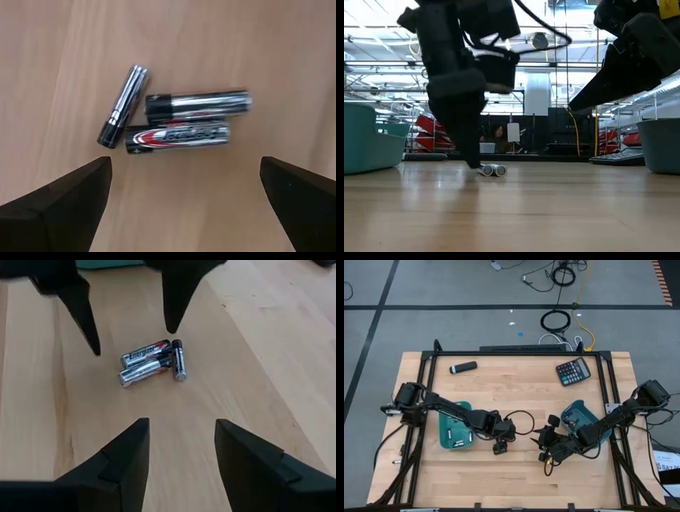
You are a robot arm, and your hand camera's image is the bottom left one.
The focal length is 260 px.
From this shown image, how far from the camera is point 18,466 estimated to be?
170mm

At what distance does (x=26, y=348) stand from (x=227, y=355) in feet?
0.63

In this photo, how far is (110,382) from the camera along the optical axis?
22.3 cm

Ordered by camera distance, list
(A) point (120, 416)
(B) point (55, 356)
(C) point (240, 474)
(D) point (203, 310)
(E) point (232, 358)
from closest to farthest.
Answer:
(C) point (240, 474)
(A) point (120, 416)
(B) point (55, 356)
(E) point (232, 358)
(D) point (203, 310)

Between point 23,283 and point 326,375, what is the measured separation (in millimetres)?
338

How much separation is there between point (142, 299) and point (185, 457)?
0.18 m

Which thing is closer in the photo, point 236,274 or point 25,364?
point 25,364

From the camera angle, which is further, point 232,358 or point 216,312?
point 216,312

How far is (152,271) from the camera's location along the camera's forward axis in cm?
33.6

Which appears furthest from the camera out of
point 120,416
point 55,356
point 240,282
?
point 240,282

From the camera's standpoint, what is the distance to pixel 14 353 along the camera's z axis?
0.22m

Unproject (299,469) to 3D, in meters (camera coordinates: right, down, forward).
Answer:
(0.032, 0.021, 0.066)

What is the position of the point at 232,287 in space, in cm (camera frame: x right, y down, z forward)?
(8.5, -13.0, 34.8)

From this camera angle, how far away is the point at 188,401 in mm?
228

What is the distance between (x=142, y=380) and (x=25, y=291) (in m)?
0.16

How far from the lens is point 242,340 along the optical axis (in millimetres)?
289

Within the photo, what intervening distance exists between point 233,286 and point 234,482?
317mm

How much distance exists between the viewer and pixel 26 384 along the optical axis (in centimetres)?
20.7

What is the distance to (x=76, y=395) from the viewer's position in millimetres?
210

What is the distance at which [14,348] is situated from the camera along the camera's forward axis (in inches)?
8.86

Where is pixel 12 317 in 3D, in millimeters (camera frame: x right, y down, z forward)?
(-149, -66, 245)

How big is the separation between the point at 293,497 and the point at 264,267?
0.42 m

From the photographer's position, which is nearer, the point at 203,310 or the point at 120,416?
the point at 120,416
